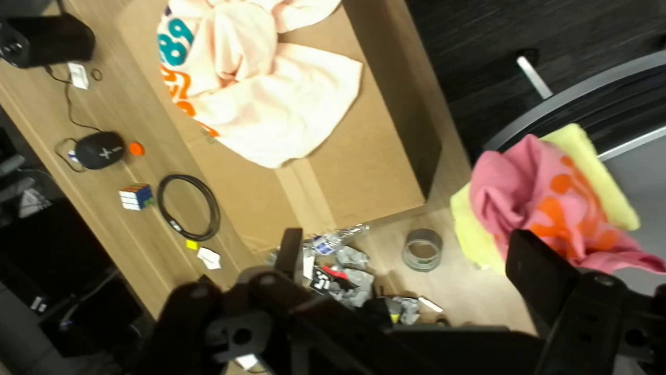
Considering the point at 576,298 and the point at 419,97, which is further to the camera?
the point at 419,97

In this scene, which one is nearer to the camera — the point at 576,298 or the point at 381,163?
the point at 576,298

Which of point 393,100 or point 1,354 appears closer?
point 393,100

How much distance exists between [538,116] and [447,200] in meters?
0.31

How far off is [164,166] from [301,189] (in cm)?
62.3

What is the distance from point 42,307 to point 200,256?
1.63 meters

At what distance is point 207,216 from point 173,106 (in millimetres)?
514

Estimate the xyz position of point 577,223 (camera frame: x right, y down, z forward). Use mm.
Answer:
(222, 31, 348)

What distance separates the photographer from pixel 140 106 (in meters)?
1.01

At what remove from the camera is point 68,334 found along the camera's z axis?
2430mm

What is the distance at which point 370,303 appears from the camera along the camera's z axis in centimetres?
98.2

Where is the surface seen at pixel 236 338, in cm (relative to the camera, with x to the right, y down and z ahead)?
(-2.9, 4.4, 11.2)

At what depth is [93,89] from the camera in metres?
1.04

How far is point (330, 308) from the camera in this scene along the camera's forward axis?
0.09m

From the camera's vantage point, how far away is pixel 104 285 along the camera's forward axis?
8.474ft

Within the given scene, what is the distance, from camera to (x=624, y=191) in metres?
0.40

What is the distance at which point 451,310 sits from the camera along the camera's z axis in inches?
37.37

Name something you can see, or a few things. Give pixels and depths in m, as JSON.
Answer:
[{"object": "pink shirt", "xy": [515, 182], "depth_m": 0.358}]
